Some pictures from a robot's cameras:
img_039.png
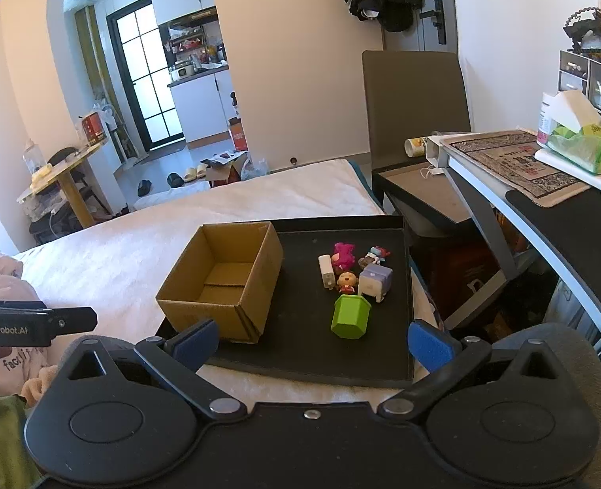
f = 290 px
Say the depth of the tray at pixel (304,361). Around 376 mm.
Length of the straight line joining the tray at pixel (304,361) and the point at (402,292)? Around 182 mm.
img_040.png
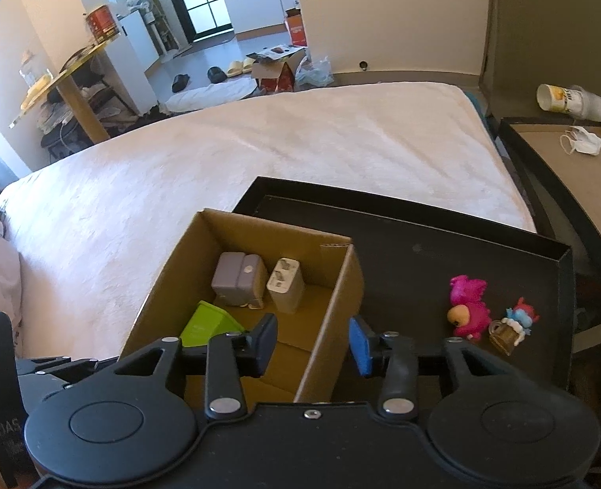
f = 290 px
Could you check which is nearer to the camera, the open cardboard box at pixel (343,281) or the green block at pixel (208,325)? The open cardboard box.
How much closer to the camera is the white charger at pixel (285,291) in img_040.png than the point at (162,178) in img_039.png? 1956 mm.
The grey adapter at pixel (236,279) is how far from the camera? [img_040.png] Around 257 mm.
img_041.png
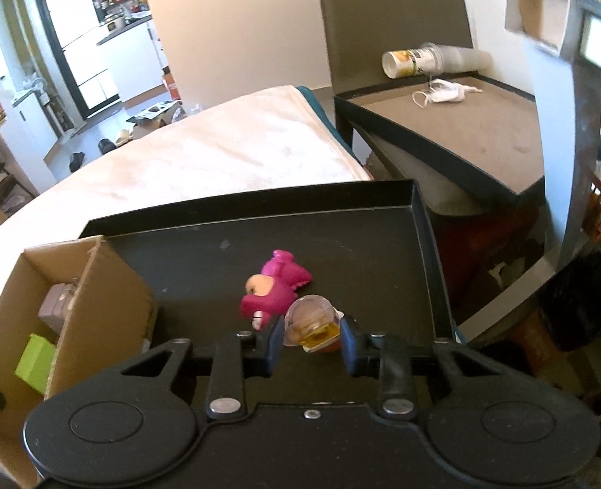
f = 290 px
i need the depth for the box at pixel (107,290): Around 166 mm.
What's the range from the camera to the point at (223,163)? Around 353 mm.
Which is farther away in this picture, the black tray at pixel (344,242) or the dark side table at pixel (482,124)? The dark side table.
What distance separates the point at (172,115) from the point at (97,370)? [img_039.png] Around 3375 mm.
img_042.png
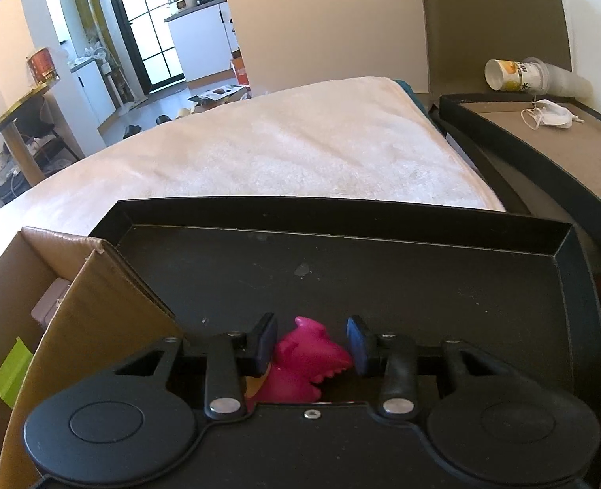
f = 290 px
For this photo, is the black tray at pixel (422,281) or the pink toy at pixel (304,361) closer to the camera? The pink toy.
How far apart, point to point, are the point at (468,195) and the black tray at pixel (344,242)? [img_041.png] Around 154 mm.
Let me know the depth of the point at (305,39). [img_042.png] Around 1026 mm.
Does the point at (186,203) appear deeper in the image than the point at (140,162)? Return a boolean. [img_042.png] False
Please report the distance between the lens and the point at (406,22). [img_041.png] Around 458 mm.
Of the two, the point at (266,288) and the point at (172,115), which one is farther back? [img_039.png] The point at (172,115).
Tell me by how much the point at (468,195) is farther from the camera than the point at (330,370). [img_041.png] Around 93 mm.
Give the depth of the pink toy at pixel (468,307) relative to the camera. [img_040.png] Around 217 mm.
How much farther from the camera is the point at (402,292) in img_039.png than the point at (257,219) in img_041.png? 156 mm.
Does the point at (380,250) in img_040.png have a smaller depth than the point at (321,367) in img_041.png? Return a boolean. False
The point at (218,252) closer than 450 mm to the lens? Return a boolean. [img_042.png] True
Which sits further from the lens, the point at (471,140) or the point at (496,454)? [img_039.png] The point at (471,140).
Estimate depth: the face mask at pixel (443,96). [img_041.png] Around 418 mm.
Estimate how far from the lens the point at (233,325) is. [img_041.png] Around 211 mm.
